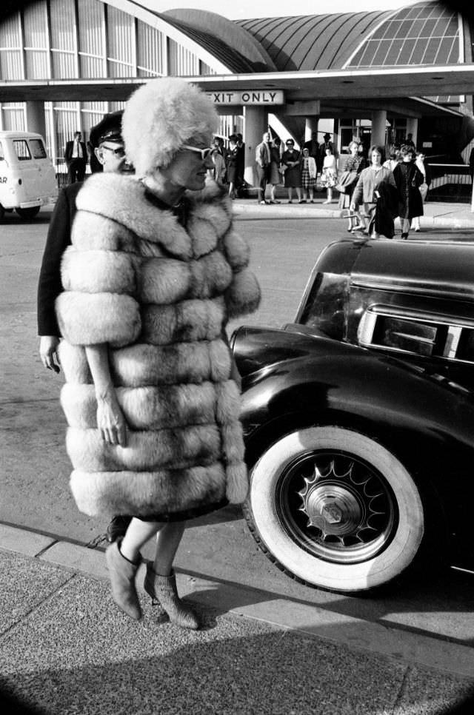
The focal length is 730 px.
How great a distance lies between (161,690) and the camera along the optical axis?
2.30m

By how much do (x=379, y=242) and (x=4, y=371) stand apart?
3.53 m

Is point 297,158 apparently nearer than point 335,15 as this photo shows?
Yes

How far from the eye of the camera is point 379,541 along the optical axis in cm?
283

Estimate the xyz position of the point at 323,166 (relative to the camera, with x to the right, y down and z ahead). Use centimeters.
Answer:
(288, -638, 2433)

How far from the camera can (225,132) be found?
34.3 meters

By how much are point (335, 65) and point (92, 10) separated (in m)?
15.4

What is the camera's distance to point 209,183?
2.67 metres

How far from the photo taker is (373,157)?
13.1 metres

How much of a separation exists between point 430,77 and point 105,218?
2268cm

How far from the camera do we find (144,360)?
7.65ft

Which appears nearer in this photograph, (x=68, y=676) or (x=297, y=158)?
(x=68, y=676)

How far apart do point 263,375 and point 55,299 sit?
877 mm

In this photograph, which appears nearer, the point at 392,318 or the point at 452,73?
the point at 392,318

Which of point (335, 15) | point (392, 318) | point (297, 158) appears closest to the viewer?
point (392, 318)

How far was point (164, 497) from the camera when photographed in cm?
242

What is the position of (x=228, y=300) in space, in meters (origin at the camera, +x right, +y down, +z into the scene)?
(-0.03, -0.21, 2.65)

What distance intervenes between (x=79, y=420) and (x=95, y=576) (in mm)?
823

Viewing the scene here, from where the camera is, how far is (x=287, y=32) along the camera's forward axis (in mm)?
49812

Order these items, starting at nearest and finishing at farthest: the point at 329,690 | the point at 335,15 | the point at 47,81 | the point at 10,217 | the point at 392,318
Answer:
the point at 329,690, the point at 392,318, the point at 10,217, the point at 47,81, the point at 335,15

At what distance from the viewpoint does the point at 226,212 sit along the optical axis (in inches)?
103

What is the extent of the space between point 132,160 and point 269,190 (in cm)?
2258

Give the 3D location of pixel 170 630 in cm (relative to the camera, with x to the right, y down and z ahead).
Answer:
(-24, 98, 261)
